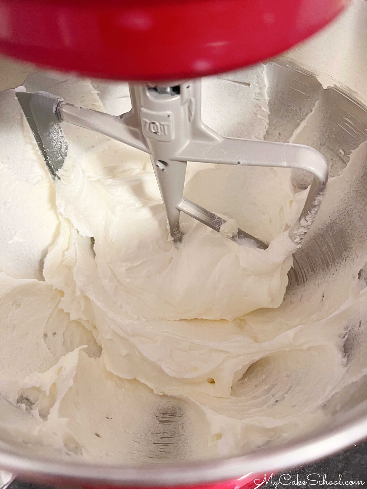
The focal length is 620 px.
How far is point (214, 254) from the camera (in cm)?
37.9
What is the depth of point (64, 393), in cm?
30.9
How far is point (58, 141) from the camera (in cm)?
37.3
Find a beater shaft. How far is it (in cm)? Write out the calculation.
Position in the image: (172, 146)
Endpoints: (18, 100), (324, 188)
Size in the image = √((324 − 18)² + (188 − 100)²) = 318 px
Real size ≈ 15.0 cm
Distance from the camera = focal length × real size / size in the image = 620 × 15.0 / 318 = 29.2 cm
